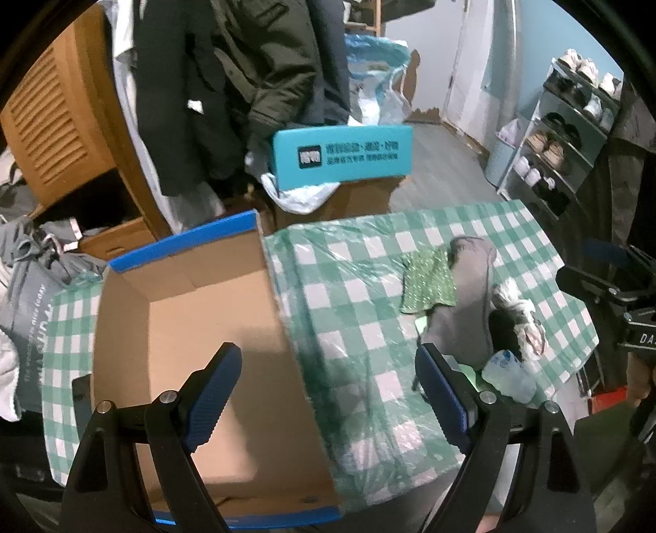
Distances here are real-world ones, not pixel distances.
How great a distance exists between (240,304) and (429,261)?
0.277 m

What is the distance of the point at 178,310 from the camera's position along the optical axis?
1.063 feet

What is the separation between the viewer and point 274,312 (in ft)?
1.066

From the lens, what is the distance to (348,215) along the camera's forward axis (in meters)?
0.682

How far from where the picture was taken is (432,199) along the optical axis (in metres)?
1.030

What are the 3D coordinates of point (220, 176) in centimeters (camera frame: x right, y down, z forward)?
(-25.4, -23.9, 52.9)

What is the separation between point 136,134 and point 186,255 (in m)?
0.448

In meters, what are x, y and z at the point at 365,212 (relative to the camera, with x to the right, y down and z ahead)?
(0.112, -0.186, 0.704)

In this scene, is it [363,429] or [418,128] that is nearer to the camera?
[363,429]

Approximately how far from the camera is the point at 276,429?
245 mm

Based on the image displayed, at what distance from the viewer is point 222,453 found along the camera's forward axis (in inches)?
8.81

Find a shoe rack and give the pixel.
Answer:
(566, 136)

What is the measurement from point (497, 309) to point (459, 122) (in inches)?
69.43

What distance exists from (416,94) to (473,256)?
1.650 meters

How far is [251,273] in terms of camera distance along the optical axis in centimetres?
35.4

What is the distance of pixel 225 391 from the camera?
0.288ft

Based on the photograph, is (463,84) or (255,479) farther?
(463,84)

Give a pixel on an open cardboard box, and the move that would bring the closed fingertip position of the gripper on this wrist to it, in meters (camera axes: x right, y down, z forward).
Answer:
(197, 327), offset (-0.179, 0.037, 0.181)

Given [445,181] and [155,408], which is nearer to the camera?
[155,408]
